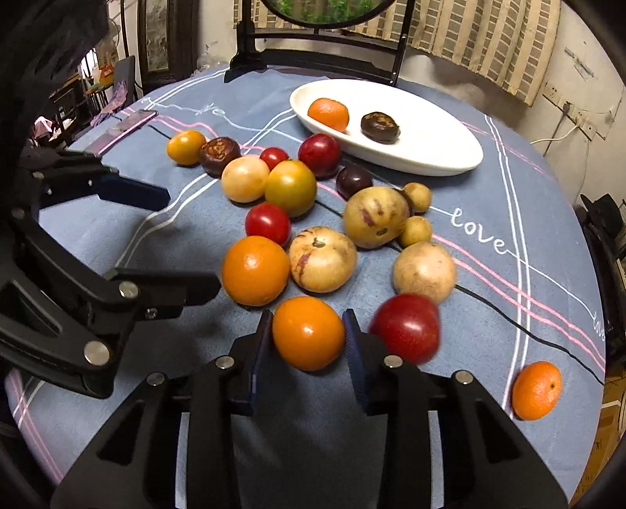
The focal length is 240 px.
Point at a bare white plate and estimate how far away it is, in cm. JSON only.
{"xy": [435, 145], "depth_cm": 26.3}
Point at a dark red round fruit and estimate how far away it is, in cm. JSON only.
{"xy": [407, 320], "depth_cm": 10.4}
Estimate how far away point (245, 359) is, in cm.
8.2
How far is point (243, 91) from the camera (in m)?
0.336
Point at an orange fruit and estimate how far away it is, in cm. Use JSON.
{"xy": [255, 267], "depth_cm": 12.1}
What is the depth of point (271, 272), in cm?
12.3
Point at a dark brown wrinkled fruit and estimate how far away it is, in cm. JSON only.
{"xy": [220, 150], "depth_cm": 19.8}
